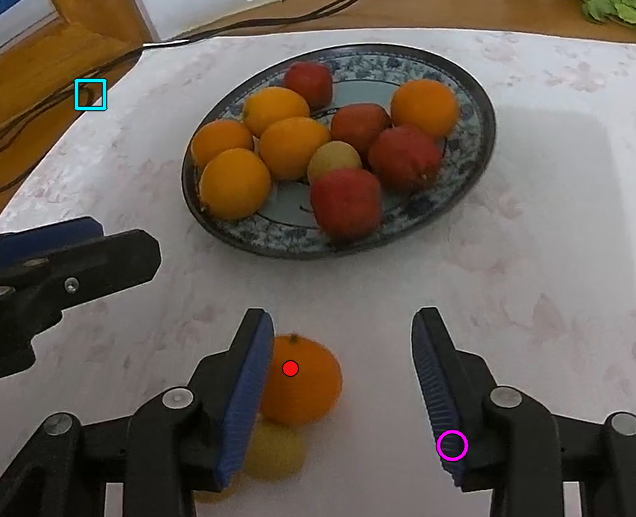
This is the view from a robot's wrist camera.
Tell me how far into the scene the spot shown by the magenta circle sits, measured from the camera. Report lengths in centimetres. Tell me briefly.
I'd say 7.6 centimetres.
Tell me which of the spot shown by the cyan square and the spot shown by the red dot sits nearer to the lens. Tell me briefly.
the spot shown by the red dot
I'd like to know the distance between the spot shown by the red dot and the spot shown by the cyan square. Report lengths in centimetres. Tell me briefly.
Somewhere around 42.8 centimetres.
